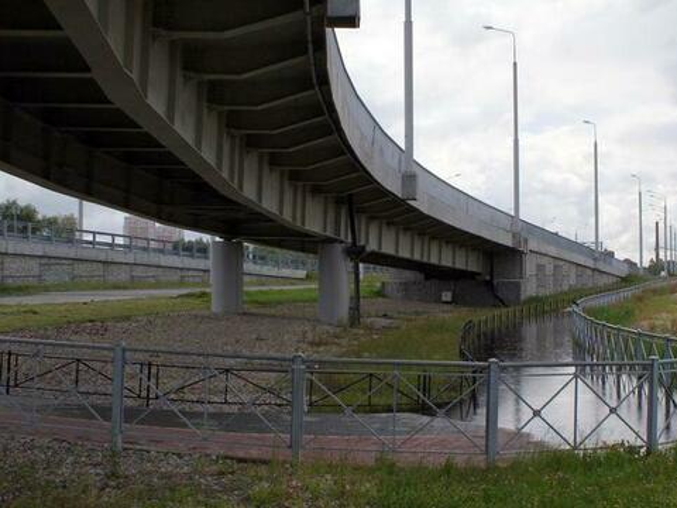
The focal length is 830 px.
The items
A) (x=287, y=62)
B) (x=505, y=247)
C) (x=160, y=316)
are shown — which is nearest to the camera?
(x=287, y=62)

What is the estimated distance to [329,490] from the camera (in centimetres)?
781

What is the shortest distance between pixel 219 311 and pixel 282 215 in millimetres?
12060

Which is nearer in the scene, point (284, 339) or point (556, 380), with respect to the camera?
point (556, 380)

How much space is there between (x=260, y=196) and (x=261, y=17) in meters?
10.4

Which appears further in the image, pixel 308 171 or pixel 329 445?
pixel 308 171

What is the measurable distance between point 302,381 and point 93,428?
3288 mm

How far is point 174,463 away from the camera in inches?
358

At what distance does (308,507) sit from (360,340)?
69.5 feet

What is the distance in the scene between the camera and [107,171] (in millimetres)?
20033

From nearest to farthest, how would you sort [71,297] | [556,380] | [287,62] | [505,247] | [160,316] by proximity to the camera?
[287,62] < [556,380] < [160,316] < [71,297] < [505,247]

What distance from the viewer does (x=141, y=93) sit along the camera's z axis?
1111 centimetres

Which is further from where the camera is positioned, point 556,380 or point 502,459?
point 556,380

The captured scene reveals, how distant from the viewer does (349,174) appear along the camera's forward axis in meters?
26.7

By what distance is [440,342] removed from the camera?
27.0 meters

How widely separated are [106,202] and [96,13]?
42.6 feet

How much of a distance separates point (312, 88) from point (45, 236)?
4108cm

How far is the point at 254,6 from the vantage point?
464 inches

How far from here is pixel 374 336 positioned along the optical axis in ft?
99.2

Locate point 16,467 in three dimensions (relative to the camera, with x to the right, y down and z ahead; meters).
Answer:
(-3.31, 2.20, 8.76)

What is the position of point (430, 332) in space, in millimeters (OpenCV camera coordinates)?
(3430, 2906, 30800)

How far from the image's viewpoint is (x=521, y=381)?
1910 centimetres

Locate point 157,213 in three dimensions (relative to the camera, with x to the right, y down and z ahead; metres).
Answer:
(-5.47, -1.21, 25.51)
